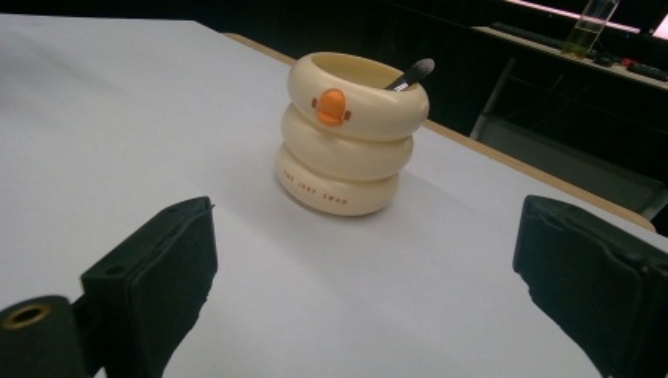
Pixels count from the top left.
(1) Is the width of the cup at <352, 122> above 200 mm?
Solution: no
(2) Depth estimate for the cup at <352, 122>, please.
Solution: around 21.1 cm
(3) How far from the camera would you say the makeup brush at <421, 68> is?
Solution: around 24.4 cm
